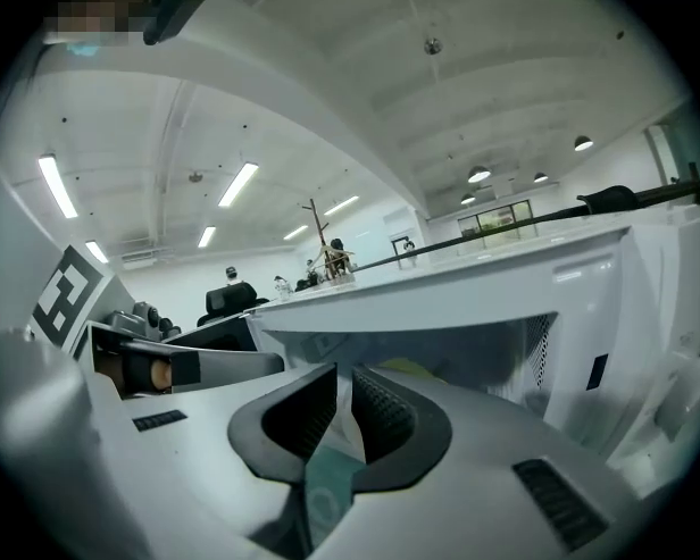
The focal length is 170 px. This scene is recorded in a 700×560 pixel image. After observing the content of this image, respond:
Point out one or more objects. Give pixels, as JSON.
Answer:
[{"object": "food", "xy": [405, 368]}]

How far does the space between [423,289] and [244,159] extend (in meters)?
3.463

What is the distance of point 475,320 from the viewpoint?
0.070 metres

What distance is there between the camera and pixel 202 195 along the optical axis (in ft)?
8.208

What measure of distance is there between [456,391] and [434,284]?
0.052m

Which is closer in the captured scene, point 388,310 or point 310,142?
point 388,310

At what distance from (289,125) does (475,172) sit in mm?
3618

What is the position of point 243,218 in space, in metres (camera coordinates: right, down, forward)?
(-2.705, -1.549, 3.810)

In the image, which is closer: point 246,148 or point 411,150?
point 246,148

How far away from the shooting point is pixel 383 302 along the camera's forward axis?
95mm

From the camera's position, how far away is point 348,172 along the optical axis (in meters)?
3.573

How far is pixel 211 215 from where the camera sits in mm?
3144

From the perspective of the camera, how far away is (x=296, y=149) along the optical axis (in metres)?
2.476

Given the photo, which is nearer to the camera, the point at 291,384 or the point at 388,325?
the point at 291,384

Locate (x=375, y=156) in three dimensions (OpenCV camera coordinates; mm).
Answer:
(287, -1384, 1653)

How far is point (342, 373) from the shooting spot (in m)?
0.325

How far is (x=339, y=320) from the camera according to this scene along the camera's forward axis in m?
0.117

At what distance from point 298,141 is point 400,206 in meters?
3.149
